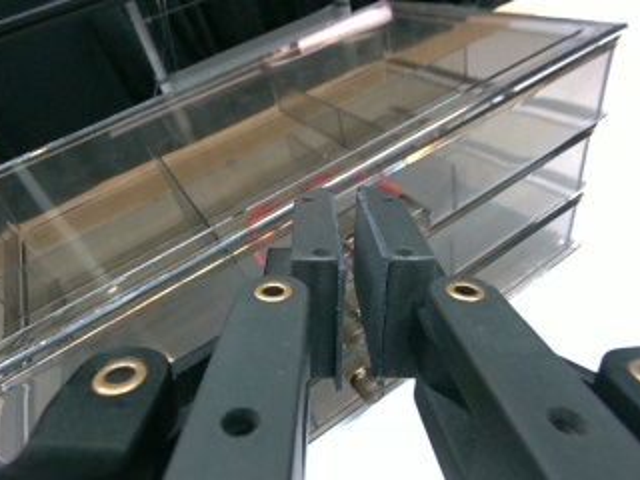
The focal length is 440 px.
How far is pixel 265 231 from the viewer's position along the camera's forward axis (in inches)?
4.08

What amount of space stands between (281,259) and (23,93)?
181.4 centimetres

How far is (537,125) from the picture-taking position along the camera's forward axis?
150mm

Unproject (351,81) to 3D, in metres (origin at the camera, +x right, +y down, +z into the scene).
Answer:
(0.017, -0.087, 0.237)

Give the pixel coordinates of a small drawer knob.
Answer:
(367,387)

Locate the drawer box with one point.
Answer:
[221, 181]

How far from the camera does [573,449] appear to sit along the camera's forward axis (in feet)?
0.151

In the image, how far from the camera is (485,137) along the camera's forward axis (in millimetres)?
139

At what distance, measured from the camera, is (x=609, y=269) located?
204 mm

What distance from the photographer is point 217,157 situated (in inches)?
8.43

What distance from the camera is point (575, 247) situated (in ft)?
0.709

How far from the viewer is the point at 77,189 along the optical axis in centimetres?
19.4

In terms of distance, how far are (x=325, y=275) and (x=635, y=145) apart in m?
0.279

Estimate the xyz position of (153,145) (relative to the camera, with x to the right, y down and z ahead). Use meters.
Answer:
(-0.079, -0.045, 0.203)

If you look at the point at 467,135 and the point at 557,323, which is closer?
the point at 467,135

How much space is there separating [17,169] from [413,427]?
0.197 meters

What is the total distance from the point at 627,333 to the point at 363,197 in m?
0.146

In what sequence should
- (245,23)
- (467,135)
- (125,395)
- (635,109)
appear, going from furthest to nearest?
(245,23), (635,109), (467,135), (125,395)

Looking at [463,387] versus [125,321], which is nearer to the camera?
[463,387]
